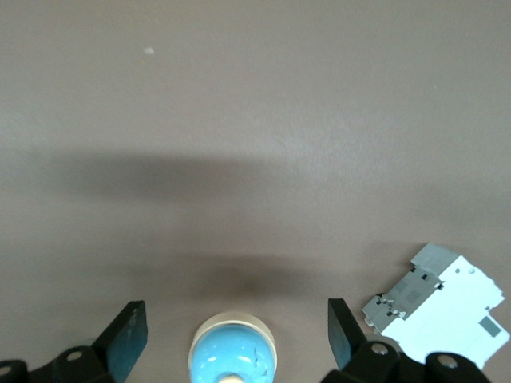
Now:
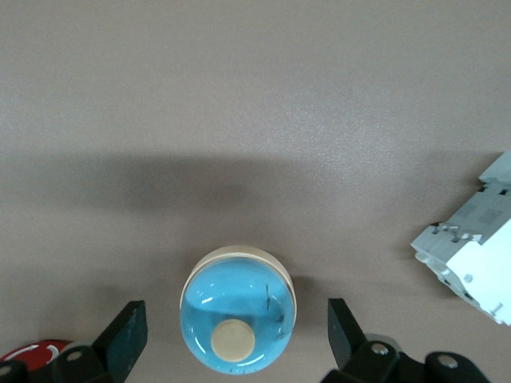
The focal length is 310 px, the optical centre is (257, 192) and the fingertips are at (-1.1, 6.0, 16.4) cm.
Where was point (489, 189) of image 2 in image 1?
[417, 270]
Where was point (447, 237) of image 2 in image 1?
[385, 309]
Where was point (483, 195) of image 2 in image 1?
[412, 275]
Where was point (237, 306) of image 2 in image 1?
[234, 364]
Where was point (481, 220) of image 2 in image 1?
[407, 298]
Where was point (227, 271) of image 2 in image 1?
[226, 336]
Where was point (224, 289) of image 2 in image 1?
[224, 350]
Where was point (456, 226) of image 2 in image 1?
[392, 299]
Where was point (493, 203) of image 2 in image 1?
[417, 285]
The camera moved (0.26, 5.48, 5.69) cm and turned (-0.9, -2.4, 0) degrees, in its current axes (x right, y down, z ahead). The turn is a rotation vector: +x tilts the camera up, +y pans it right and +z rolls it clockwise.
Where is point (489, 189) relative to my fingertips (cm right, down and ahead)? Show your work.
In image 1: (417, 270)
Lens distortion: small
With the camera's turn undone = (417, 270) rotated by (0.9, 2.4, 0) degrees = (433, 267)
Disparity in y = 267 - 189 = 78 px
Pixels from centre = 267 - 192 = 75 px
Depth = (focal length * move down - pixels from centre * move ahead) / disparity = (310 * 5.48 - 75 * 5.69) / 78 = (1698.8 - 426.75) / 78 = 1272.05 / 78 = 16.3 cm
Right of the camera = (x - centre x) * depth / focal length = (489 - 257) * 16.3 / 310 = 12.2 cm
Down from the camera = (y - centre y) * depth / focal length = (189 - 192) * 16.3 / 310 = -0.2 cm
Offset = (right, down, depth) - fingertips = (12.2, -0.2, 16.3) - (-1.1, 6.0, 16.4) = (13.3, -6.2, -0.1) cm
Between the fingers? no
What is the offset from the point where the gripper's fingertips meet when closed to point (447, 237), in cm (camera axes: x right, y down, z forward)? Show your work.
In image 1: (385, 309)
Lens distortion: small
With the camera's turn undone = (385, 309) rotated by (0.9, 2.4, 0) degrees = (400, 306)
Disparity in y = 306 - 237 = 69 px
Pixels from centre = 306 - 192 = 114 px
Depth = (focal length * move down - pixels from centre * move ahead) / disparity = (310 * 5.48 - 114 * 5.69) / 69 = (1698.8 - 648.66) / 69 = 1050.14 / 69 = 15.2 cm
Right of the camera = (x - centre x) * depth / focal length = (447 - 257) * 15.2 / 310 = 9.3 cm
Down from the camera = (y - centre y) * depth / focal length = (237 - 192) * 15.2 / 310 = 2.2 cm
Offset = (right, down, depth) - fingertips = (9.3, 2.2, 15.2) - (-1.1, 6.0, 16.4) = (10.4, -3.8, -1.2) cm
Between the fingers? no
